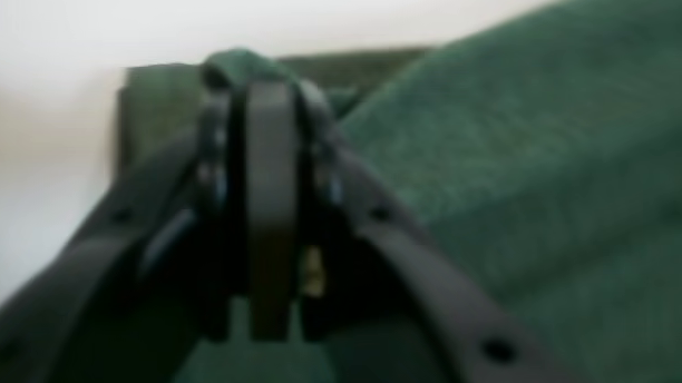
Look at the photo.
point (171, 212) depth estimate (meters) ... 0.086
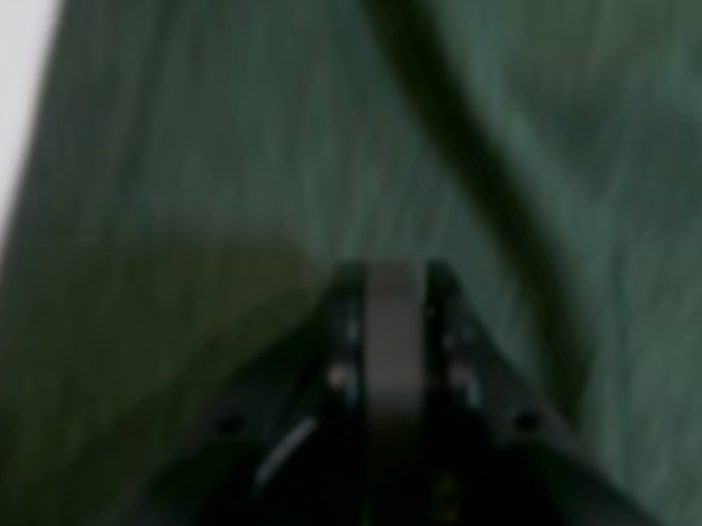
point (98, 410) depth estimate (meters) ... 0.129
